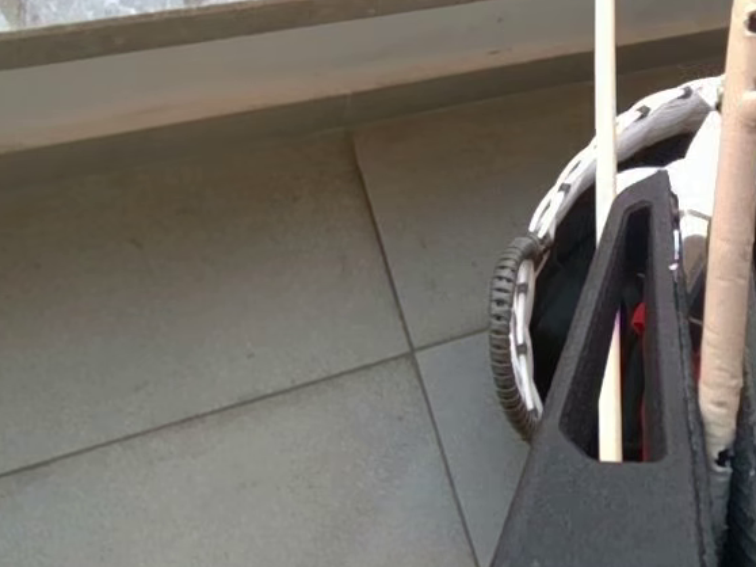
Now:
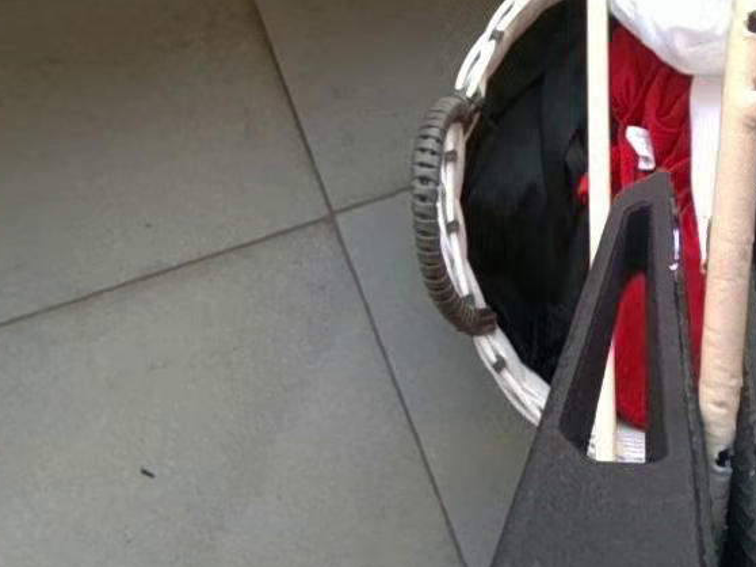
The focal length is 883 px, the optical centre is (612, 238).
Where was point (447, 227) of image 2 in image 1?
[517, 348]
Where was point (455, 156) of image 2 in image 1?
[526, 288]
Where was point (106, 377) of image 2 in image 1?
[202, 494]
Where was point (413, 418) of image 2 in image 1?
[476, 547]
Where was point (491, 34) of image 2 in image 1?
[560, 186]
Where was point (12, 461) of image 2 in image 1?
out of view
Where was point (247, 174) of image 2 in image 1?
[340, 313]
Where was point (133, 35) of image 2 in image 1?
[254, 191]
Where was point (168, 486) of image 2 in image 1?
out of view
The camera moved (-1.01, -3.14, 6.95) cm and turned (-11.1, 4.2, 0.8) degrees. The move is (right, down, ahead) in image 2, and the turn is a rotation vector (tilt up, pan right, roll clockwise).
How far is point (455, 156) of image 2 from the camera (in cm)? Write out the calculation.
In image 1: (526, 288)
Lens distortion: small
With the camera's turn undone = (526, 288) rotated by (11.1, -4.2, -0.8) degrees = (458, 117)
Disparity in y = 117 - 156 = -39 px
Pixels from centre = 117 - 238 = -121 px
Depth = (focal length × move down - pixels from centre × move ahead) / disparity = (883 × (-3.14) - (-121) × 6.95) / (-39) = (-2772.62 - (-840.95)) / (-39) = -1931.67 / (-39) = 49.5 cm
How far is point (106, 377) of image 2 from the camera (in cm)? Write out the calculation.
In image 1: (202, 494)
Lens distortion: small
With the camera's turn undone = (202, 494) rotated by (11.1, -4.2, -0.8) degrees = (140, 328)
Disparity in y = 328 - 377 = -49 px
Pixels from centre = 328 - 238 = 90 px
Depth = (focal length × move down - pixels from centre × move ahead) / disparity = (883 × (-3.14) - 90 × 6.95) / (-49) = (-2772.62 - 625.5) / (-49) = -3398.12 / (-49) = 69.3 cm
